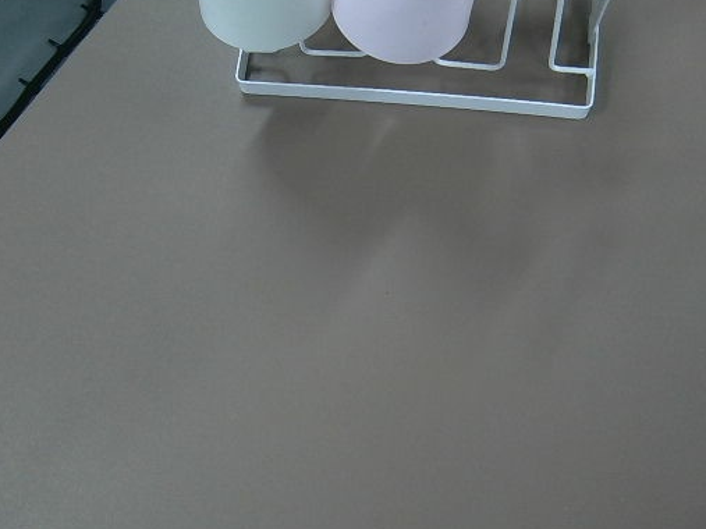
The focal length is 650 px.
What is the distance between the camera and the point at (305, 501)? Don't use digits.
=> thirty-seven centimetres
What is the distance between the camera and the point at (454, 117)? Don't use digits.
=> forty-two centimetres
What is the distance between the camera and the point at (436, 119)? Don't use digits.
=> forty-two centimetres
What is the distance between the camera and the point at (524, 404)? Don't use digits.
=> thirty-seven centimetres
